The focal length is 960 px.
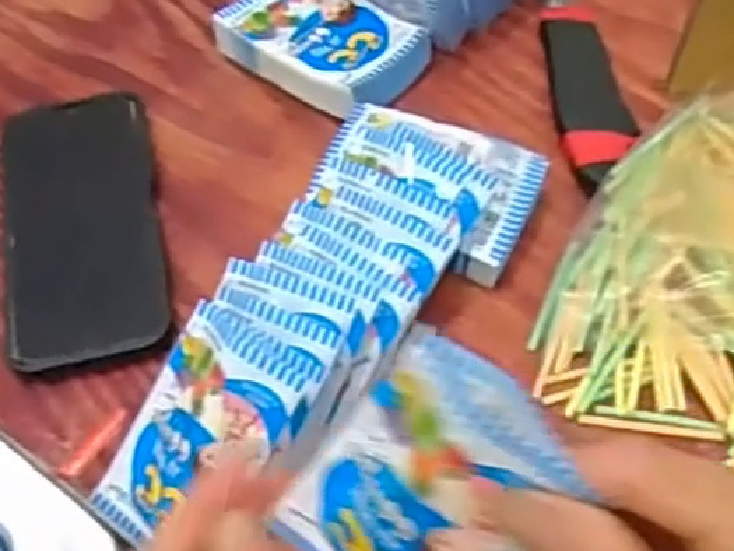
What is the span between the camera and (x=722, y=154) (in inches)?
18.80

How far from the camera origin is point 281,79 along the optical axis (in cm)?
53.8

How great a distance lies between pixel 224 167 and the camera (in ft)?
1.700

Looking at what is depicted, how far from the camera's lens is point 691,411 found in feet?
1.404

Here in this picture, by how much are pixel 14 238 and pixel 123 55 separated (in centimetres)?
15.0

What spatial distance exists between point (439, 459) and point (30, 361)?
26.1cm

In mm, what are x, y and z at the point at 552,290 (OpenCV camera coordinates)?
(88, 7, 459)

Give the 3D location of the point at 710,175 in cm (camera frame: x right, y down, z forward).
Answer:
(16.6, -4.8, 47.0)

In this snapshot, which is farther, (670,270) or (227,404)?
(670,270)

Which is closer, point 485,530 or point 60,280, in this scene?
point 485,530

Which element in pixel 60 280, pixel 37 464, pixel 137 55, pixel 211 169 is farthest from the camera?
pixel 137 55

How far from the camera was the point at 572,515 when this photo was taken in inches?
9.46

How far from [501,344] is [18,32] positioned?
1.166ft

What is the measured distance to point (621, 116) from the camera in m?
0.512

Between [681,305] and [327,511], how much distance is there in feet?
0.735

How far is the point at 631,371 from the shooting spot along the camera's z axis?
43.4 centimetres

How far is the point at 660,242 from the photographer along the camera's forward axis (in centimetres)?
45.6

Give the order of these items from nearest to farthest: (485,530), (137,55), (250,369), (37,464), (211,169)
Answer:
(485,530) < (250,369) < (37,464) < (211,169) < (137,55)

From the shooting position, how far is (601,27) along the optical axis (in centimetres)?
55.6

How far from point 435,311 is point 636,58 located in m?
0.205

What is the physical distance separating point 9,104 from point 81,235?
12.9 centimetres

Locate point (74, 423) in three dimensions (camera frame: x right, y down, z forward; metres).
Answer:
(-0.135, 0.068, 0.439)

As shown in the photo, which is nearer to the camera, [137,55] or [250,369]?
[250,369]
